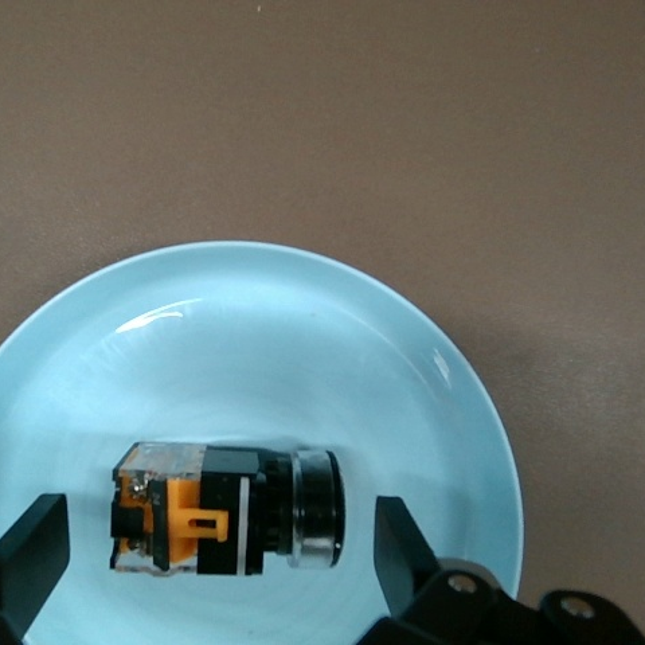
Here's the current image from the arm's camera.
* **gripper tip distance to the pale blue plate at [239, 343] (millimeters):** 58
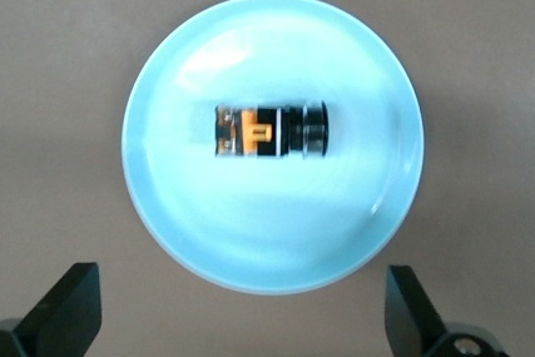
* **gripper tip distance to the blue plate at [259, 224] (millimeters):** 151
